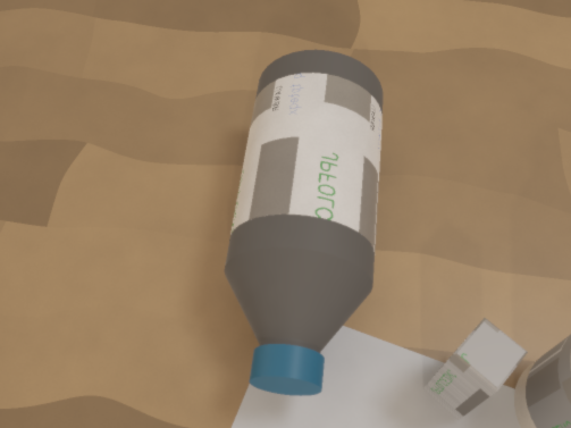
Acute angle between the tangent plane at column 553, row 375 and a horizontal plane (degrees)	90
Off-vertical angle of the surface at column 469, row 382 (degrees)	0
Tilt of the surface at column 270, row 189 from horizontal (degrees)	29
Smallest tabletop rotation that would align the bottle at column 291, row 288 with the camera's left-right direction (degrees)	83
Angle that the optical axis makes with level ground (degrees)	61
